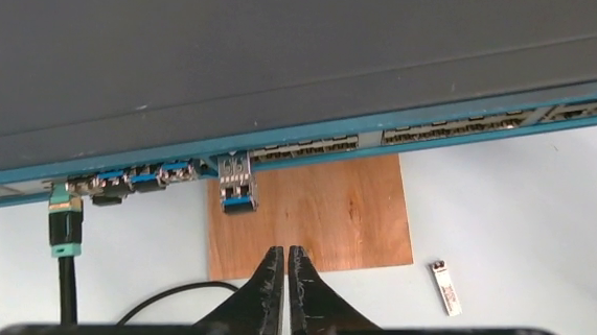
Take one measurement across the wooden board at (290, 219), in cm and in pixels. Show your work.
Actual size: about 22.0 cm
Edge pixels: (208, 227), (405, 209)
Size in the image = sqrt((405 - 208)^2 + (227 - 209)^2) = 198 px
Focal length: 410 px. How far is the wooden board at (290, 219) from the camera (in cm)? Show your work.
Depth = focal length * actual size / size in the image = 410 * 22.0 / 198 = 45.6 cm
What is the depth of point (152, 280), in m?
0.47
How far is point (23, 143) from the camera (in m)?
0.17
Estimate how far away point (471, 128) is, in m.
0.17
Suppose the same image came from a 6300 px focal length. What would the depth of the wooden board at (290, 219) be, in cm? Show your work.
Depth = focal length * actual size / size in the image = 6300 * 22.0 / 198 = 700.0 cm
